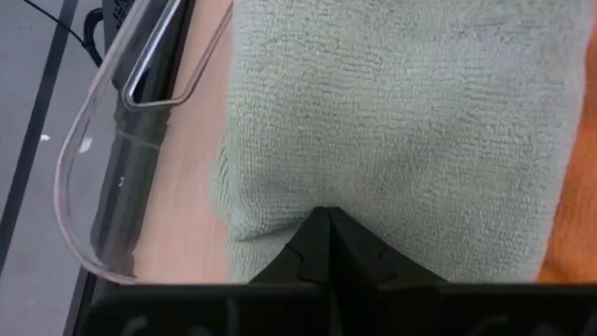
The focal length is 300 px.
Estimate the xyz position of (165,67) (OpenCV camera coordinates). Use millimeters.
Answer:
(-88, -67, 195)

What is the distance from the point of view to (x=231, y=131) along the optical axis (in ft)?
0.30

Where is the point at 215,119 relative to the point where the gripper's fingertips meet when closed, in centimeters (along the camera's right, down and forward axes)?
(-6.5, -5.2, 8.4)

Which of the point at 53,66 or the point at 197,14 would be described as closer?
the point at 197,14

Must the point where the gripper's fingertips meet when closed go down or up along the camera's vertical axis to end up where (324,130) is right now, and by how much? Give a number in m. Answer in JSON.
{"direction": "up", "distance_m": 0.032}

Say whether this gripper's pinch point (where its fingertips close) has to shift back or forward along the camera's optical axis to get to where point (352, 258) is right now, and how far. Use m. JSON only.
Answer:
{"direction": "back", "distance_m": 0.038}

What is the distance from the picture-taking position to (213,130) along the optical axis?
0.19 meters

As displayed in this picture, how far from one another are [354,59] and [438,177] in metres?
0.04

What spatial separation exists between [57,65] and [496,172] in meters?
1.67

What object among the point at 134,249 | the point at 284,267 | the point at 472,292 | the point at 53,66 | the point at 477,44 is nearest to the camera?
the point at 472,292

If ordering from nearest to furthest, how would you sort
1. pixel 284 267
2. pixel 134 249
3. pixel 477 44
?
1. pixel 284 267
2. pixel 477 44
3. pixel 134 249

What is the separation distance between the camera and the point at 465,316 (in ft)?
0.12

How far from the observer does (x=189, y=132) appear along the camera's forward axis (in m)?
0.19

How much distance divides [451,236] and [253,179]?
6.4 cm

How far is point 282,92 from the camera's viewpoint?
90mm

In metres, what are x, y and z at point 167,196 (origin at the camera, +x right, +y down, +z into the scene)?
(-0.084, 0.016, 0.190)

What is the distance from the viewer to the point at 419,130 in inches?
3.53

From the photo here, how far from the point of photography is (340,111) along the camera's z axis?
9.2 centimetres

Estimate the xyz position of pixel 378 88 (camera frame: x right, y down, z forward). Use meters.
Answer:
(0.023, -0.025, 0.091)

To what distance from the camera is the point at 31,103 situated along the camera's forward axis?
1.27 metres

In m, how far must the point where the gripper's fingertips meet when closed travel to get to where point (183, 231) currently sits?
0.11

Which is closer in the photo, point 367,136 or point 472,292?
point 472,292

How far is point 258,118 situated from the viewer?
0.09 m

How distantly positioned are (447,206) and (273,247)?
56mm

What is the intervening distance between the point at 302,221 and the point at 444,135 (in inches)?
2.02

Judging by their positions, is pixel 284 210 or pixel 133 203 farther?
pixel 133 203

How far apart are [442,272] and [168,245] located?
6.15 inches
